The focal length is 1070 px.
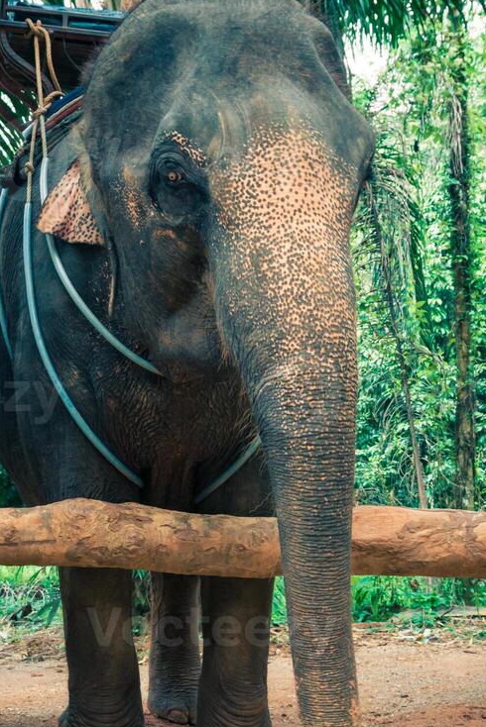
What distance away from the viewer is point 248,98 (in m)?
2.60

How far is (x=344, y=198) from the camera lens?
2493 mm

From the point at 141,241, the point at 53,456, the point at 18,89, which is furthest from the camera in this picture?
the point at 18,89

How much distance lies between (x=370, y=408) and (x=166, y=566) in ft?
25.0

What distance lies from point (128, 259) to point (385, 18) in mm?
5801

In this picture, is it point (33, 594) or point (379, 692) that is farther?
point (33, 594)

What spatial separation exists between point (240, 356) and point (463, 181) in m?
6.31

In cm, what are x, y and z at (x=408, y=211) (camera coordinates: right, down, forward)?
(110, -101, 723)

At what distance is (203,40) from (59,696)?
353 cm

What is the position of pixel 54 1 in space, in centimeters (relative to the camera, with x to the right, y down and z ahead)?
(-132, -254, 758)

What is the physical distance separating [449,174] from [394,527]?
19.3 ft

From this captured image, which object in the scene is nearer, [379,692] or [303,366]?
[303,366]

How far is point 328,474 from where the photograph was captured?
84.3 inches

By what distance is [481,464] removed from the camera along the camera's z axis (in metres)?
11.0

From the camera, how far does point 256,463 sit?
3.48 meters

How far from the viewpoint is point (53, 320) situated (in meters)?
3.27

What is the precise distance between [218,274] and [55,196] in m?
0.86

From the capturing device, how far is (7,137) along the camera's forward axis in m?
7.98

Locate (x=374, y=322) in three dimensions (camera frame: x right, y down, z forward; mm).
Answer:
(1033, -322, 8477)

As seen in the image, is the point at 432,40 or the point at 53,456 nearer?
the point at 53,456

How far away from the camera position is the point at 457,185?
8.31 metres

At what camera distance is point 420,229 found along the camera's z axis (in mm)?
7795

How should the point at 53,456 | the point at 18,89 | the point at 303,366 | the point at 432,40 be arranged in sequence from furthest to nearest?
the point at 432,40 → the point at 18,89 → the point at 53,456 → the point at 303,366
